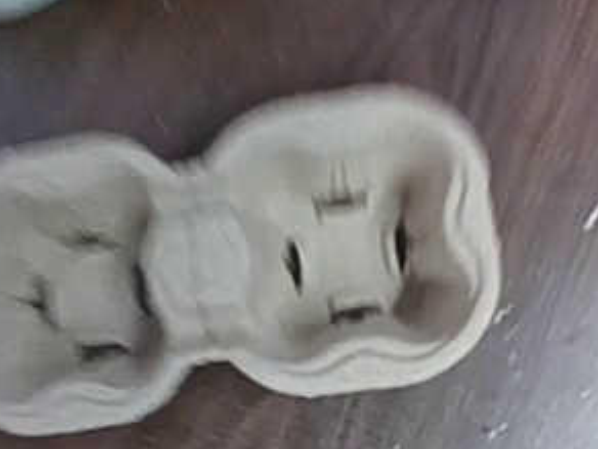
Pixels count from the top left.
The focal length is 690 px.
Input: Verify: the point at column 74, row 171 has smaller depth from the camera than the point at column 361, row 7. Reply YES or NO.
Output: YES
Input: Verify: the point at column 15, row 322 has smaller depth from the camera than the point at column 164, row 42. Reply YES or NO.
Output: YES
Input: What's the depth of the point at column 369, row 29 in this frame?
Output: 30.8 cm
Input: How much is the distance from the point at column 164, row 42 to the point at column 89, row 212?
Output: 8.9 cm
